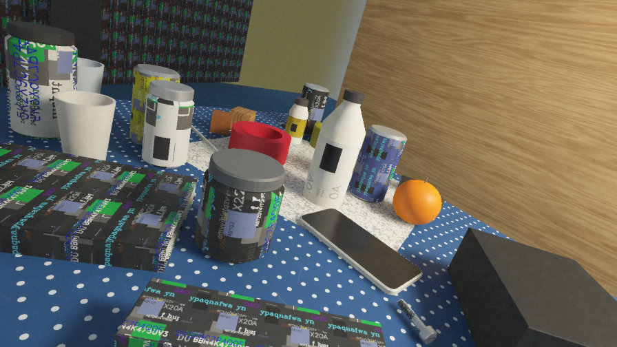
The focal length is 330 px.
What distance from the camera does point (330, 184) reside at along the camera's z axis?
1.627 feet

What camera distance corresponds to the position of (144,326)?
8.22 inches

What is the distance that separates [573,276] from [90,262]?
48.7 cm

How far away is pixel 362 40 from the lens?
3.478 ft

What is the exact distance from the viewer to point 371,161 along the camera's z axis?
1.781ft

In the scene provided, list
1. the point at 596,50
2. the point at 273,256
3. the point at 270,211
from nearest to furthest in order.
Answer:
the point at 270,211 → the point at 273,256 → the point at 596,50

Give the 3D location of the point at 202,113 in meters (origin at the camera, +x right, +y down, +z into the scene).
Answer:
(-0.253, -0.143, 0.795)

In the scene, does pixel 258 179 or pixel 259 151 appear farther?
pixel 259 151

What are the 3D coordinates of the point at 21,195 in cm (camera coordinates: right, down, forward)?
(-26.8, 2.0, 31.2)

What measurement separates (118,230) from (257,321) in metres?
0.161

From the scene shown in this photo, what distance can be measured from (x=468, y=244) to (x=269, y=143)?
341 millimetres

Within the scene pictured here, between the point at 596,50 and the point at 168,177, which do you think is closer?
the point at 168,177

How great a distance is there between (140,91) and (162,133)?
94 millimetres

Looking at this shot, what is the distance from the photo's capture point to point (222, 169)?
1.006 ft

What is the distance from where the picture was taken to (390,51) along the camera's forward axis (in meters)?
0.984

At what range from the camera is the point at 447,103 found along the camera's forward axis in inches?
34.08

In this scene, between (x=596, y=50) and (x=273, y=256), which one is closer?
(x=273, y=256)

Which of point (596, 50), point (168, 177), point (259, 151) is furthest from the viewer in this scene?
point (596, 50)

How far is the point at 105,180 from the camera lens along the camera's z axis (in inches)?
14.67

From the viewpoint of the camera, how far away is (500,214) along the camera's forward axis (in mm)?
784

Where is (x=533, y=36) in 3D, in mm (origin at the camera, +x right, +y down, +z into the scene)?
(482, -293, 717)

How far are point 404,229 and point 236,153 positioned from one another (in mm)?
296

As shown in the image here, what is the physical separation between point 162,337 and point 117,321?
0.071m
